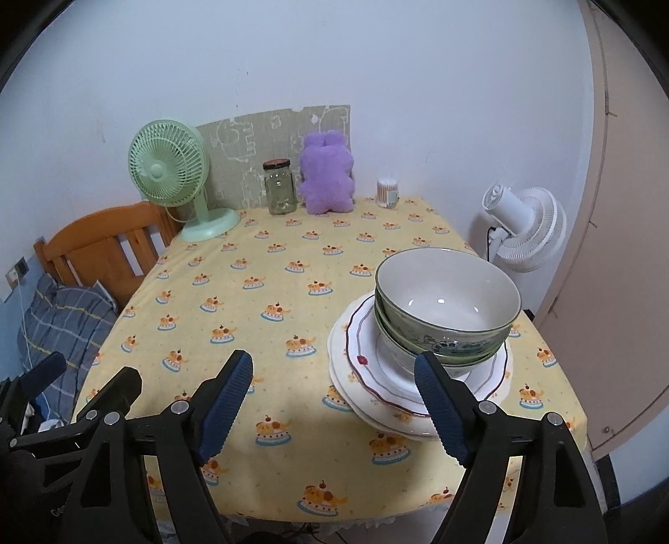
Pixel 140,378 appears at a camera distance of 4.5 inches.
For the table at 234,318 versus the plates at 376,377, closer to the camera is the plates.
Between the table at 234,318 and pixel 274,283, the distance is 3.7 inches.
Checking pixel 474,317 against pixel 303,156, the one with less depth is pixel 474,317.
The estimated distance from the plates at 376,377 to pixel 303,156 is 22.3 inches.
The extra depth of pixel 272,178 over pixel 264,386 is 12.5 inches.
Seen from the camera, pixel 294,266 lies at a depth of 18.1 inches.
